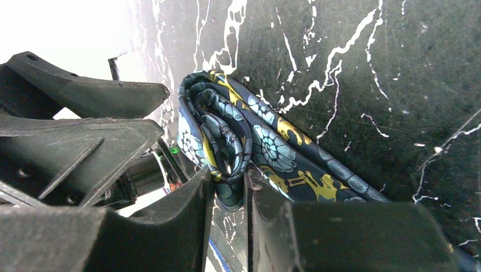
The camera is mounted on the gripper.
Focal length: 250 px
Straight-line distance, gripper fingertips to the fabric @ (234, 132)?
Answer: 21 mm.
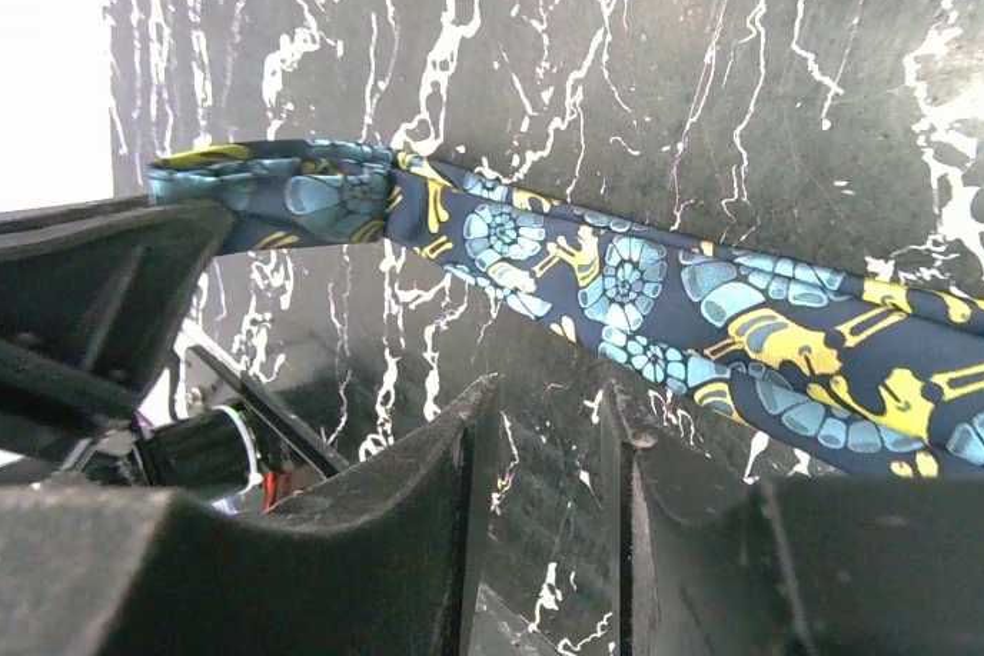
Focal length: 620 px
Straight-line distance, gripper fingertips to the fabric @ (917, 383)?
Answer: 101 mm.
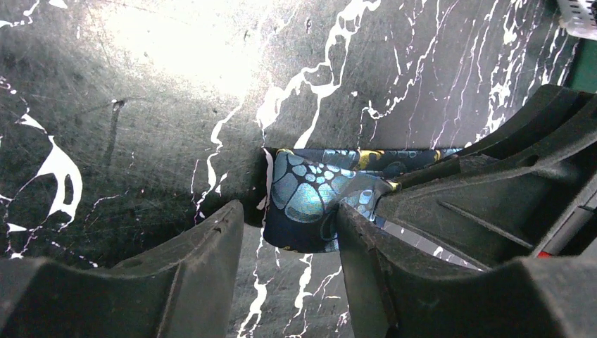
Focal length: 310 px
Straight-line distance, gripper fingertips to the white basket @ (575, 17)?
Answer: 370 mm.
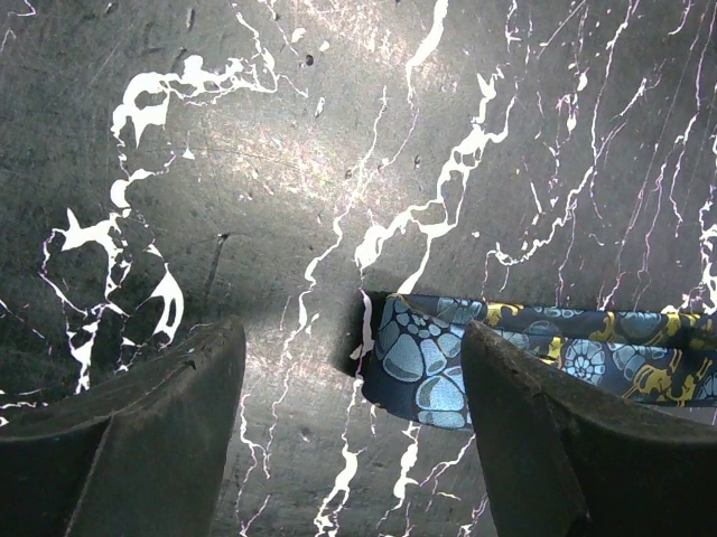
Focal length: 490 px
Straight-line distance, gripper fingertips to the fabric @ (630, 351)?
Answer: 205 mm.
